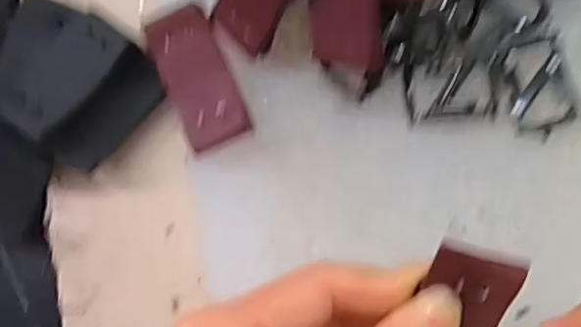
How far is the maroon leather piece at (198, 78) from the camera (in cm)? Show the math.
Edges: (168, 11), (225, 143)
Actual size ≈ 6.1 cm
Size in the image = √((225 - 168)² + (143 - 11)²) = 144 px
Focal length ≈ 580 px
Distance = focal length · actual size / size in the image = 580 · 6.1 / 144 = 24.6 cm
